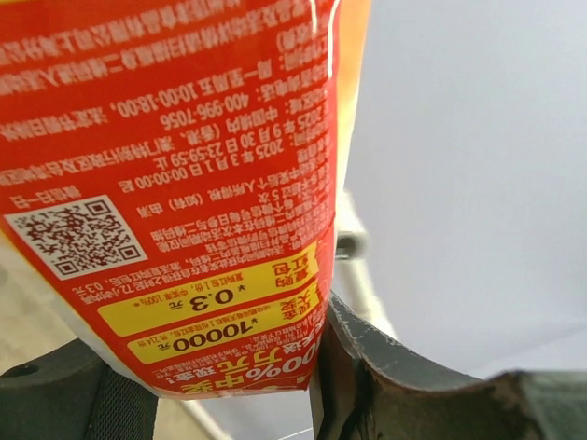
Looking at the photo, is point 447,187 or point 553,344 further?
point 553,344

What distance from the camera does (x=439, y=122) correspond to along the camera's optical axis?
60.8cm

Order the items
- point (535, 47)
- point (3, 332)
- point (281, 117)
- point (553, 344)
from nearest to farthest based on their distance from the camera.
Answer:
point (281, 117)
point (3, 332)
point (535, 47)
point (553, 344)

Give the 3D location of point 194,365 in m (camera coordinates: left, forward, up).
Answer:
(0.021, 0.083, -0.031)

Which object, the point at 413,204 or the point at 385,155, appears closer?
the point at 385,155

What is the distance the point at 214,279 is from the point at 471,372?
1014 mm

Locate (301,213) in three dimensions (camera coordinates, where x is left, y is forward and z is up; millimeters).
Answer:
(-1, 62, 1)

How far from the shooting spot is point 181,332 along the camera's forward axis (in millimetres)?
75

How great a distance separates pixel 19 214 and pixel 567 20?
72.2 centimetres

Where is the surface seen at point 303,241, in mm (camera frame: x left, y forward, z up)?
(-2, 67, -4)

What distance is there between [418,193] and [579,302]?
0.51m

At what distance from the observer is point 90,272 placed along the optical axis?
60mm

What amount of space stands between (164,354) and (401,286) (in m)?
0.72

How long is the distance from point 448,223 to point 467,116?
18.6 cm

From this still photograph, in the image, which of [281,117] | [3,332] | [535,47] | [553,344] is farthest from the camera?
[553,344]

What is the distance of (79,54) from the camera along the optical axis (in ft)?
0.14

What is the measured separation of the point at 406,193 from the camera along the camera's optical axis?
2.158 ft

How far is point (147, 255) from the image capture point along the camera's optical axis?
61 millimetres

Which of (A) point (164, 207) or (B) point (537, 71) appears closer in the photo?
(A) point (164, 207)

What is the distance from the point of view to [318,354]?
84 mm

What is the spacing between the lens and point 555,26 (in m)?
0.58

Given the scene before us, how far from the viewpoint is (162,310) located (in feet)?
0.23

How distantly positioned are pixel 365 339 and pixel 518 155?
689 millimetres
